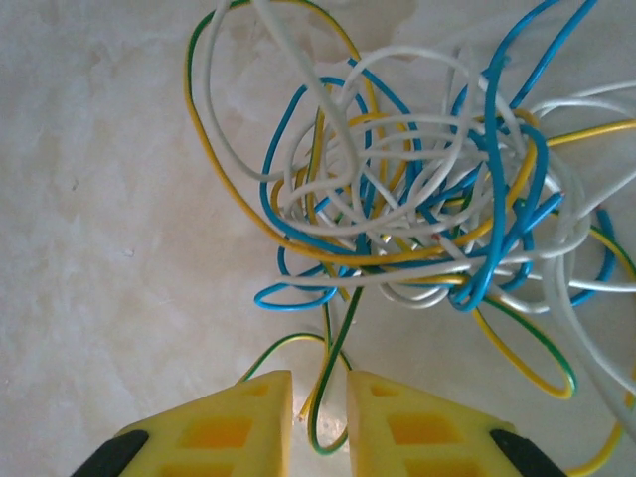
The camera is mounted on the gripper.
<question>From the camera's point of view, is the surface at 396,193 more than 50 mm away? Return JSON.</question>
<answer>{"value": true}</answer>
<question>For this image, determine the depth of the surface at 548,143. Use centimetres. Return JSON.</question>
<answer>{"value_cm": 9.7}</answer>
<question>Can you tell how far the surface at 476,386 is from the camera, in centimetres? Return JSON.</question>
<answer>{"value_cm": 10.0}</answer>
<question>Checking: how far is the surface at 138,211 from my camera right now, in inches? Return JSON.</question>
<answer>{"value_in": 6.6}</answer>
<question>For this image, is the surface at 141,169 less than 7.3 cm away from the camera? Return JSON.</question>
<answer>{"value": false}</answer>
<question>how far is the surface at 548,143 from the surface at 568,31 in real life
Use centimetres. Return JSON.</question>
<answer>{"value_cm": 3.0}</answer>
